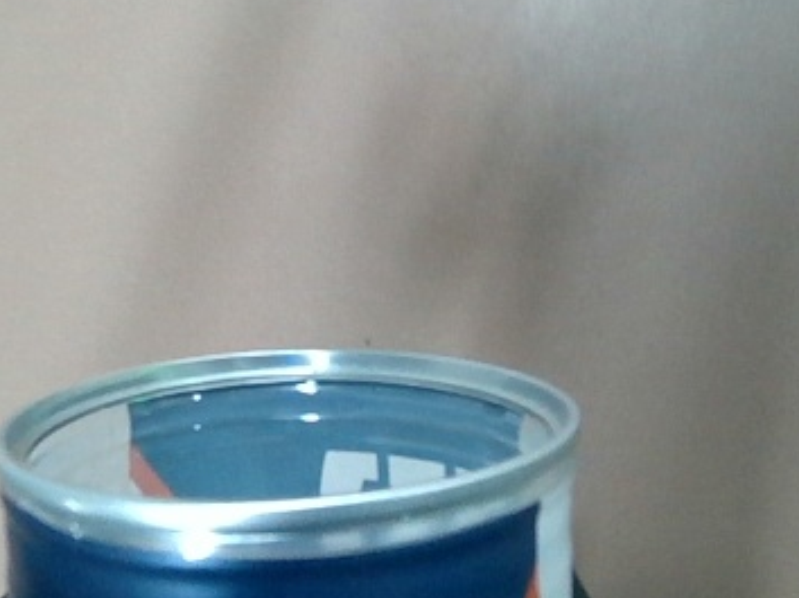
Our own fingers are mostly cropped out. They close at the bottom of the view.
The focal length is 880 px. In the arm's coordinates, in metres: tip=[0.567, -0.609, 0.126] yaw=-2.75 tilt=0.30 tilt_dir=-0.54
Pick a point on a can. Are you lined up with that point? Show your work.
Can: pixel (292, 563)
Where the gripper would land: (310, 592)
Offset right in the picture ~ 0.017 m (measured in the arm's xy plane; from this camera angle, the point appears left of the landing spot)
Offset up in the picture ~ 0.019 m
Picture right, in the arm's axes = (cos(yaw), sin(yaw)) = (cos(-2.75), sin(-2.75)) = (-0.924, -0.382)
Picture up, in the arm's axes = (-sin(yaw), cos(yaw)) = (0.382, -0.924)
Move = offset right * picture right + offset up * picture up = 0.017 * (-0.924, -0.382) + 0.019 * (0.382, -0.924) = (-0.008, -0.024) m
Goal = tip + move = (0.567, -0.609) + (-0.008, -0.024) = (0.559, -0.633) m
Distance to move = sqrt((-0.008)**2 + (-0.024)**2) = 0.025 m
Lined up (within 0.02 m)? 0.025 >= 0.02, so no
